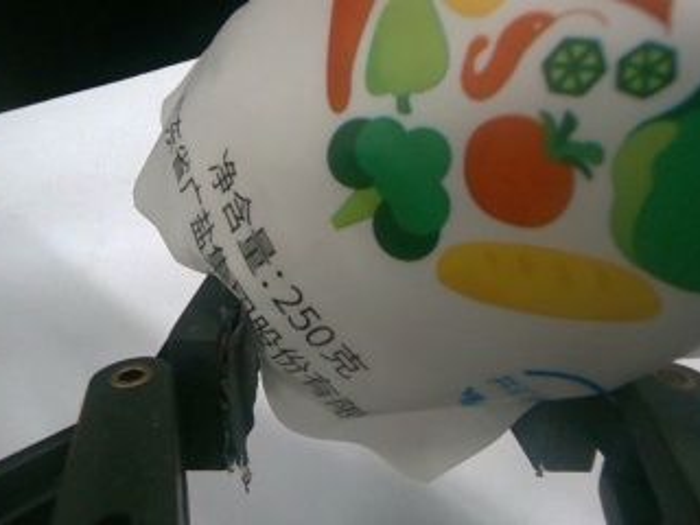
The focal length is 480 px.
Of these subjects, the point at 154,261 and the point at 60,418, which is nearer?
the point at 60,418

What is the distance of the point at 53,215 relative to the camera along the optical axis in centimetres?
23.2

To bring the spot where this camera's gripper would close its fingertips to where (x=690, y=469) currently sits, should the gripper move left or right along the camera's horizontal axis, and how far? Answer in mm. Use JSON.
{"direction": "right", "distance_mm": 34}

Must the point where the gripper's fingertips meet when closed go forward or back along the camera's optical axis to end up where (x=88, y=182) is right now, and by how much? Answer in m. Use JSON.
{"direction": "forward", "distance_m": 0.143}

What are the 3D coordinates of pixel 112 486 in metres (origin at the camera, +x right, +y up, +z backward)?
(-0.026, -0.024, -0.050)

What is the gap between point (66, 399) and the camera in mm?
153

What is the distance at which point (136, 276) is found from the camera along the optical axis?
20.0 cm

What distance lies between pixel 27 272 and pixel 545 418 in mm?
211

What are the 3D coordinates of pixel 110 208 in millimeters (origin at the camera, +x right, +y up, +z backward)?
(-123, 28, -238)

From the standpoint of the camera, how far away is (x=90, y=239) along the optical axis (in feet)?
0.715

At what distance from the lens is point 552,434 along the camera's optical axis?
0.254 ft

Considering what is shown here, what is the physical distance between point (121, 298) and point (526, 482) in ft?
0.522

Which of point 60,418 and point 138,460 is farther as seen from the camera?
point 60,418

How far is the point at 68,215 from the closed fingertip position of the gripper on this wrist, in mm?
191

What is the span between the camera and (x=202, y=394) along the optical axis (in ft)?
0.238

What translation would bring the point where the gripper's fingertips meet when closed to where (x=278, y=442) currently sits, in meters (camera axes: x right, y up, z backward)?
(-0.026, -0.049, -0.031)

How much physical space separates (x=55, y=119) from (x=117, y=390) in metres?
0.326

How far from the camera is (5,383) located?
0.157 meters

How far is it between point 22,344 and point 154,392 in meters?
0.142

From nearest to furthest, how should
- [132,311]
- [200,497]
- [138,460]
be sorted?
[138,460] → [200,497] → [132,311]

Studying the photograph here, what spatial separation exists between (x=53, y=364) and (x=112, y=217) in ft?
0.296

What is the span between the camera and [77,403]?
0.499 ft

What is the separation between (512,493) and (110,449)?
11.6 cm

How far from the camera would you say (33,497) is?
0.194ft

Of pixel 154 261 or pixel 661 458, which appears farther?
pixel 154 261

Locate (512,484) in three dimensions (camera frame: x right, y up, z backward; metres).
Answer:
(0.046, -0.063, -0.136)

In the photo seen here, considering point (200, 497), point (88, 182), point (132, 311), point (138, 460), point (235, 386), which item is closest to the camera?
point (138, 460)
